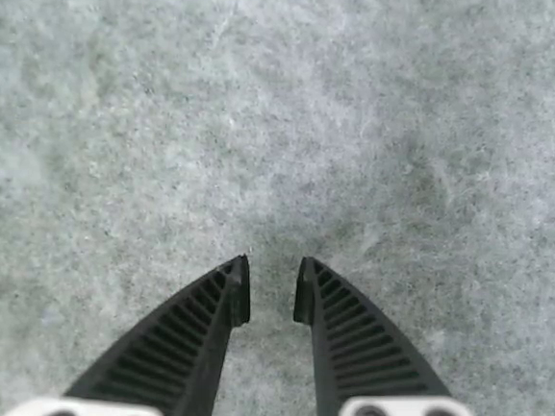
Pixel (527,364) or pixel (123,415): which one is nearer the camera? Pixel (123,415)
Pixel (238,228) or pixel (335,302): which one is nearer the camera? Pixel (335,302)
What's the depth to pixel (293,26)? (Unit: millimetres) 159 mm
